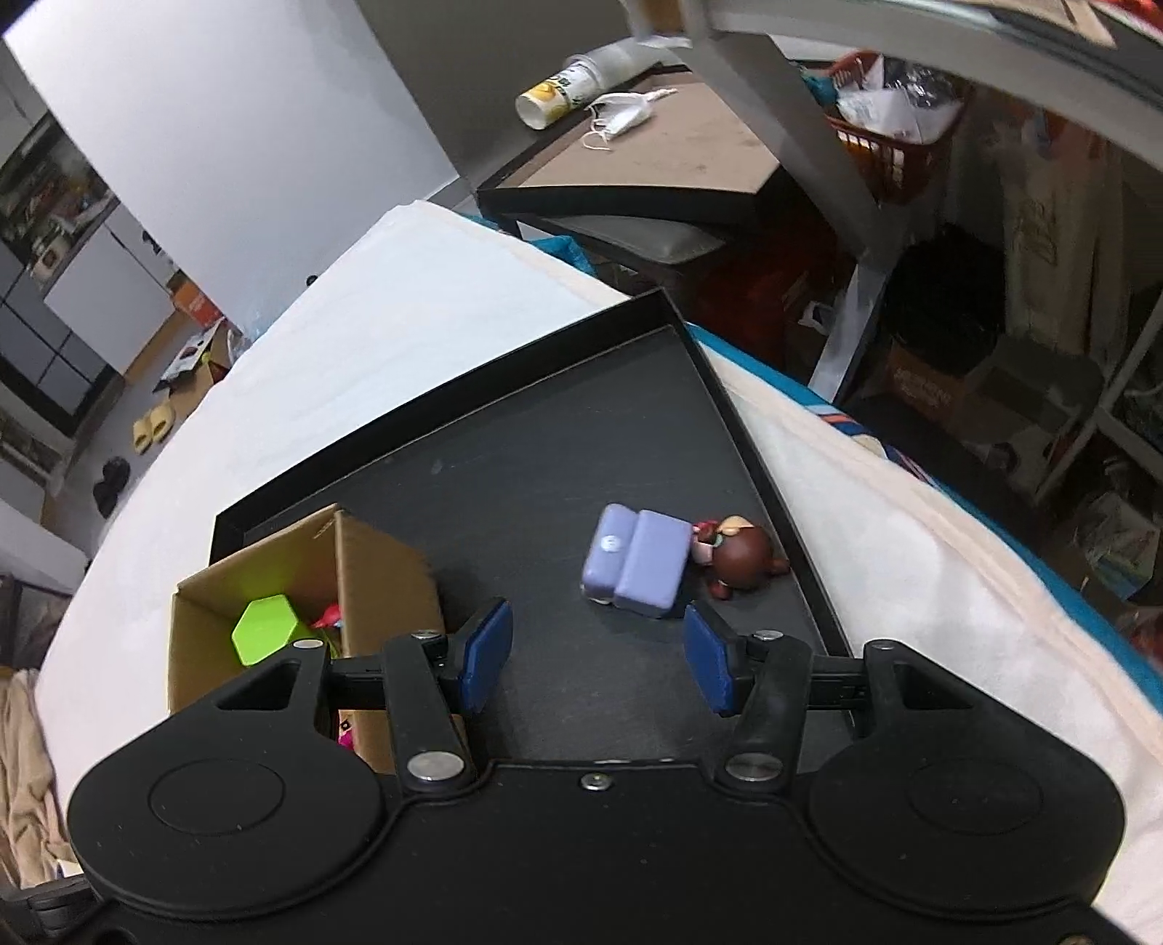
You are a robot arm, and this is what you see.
Would the lime-green hexagonal block at (268, 624) mostly fit inside a crop of the image's left half?
A: no
B: yes
Answer: B
If I crop a thin strip at a time from the left side, which of the brown-haired figurine or the lime-green hexagonal block at (268, 624) stays in the picture longer?
A: the brown-haired figurine
B: the lime-green hexagonal block
Answer: A
A card covers exactly one half of the image, left or right. Which half must it be if the part of the cardboard box at (393, 589) is showing?
A: right
B: left
Answer: A
